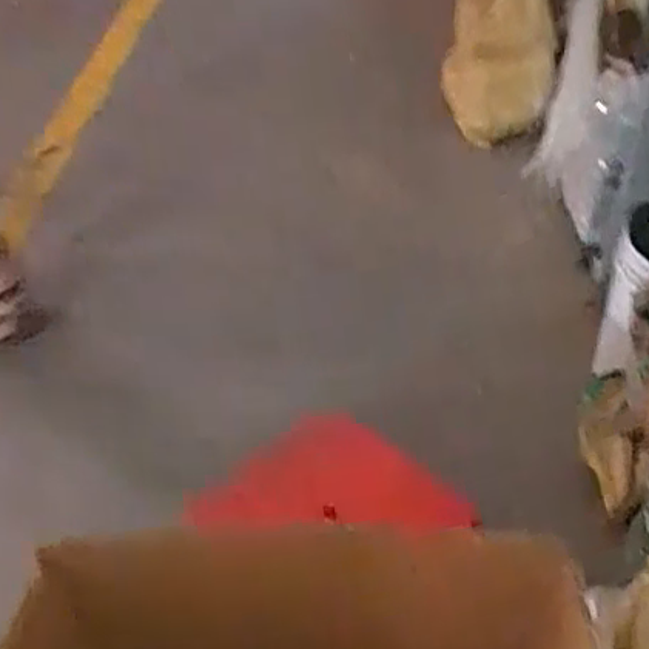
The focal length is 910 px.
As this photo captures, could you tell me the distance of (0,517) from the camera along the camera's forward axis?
7.913ft

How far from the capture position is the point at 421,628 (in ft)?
2.170

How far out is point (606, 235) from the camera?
231.1 cm

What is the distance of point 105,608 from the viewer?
2.111 ft

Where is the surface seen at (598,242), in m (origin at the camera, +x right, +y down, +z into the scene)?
(0.724, -0.211, 2.351)

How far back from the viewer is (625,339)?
1.779 m

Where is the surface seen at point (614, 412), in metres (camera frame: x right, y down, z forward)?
(0.588, 0.178, 1.769)

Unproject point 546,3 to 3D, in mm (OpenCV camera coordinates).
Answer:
(657, -921, 2718)

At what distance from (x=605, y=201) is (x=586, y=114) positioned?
8.66 inches

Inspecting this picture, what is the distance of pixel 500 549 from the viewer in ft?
2.065

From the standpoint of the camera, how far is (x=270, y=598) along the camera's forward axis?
0.649 metres

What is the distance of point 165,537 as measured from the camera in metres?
0.617

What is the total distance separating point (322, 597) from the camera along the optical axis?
652 mm
